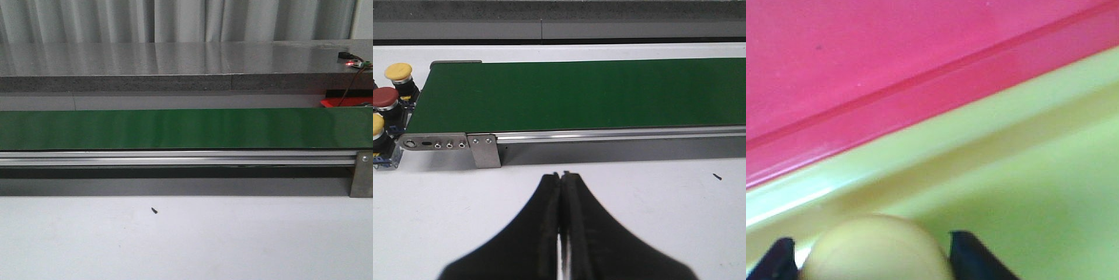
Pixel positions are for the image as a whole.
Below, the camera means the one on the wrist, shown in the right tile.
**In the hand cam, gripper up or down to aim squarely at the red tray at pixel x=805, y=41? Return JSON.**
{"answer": "up"}

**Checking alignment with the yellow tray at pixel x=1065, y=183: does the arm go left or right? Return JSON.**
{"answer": "right"}

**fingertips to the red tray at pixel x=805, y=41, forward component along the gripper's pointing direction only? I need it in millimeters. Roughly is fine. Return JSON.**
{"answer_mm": 115}

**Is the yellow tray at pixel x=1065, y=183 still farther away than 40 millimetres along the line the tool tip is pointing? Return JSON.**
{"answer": true}

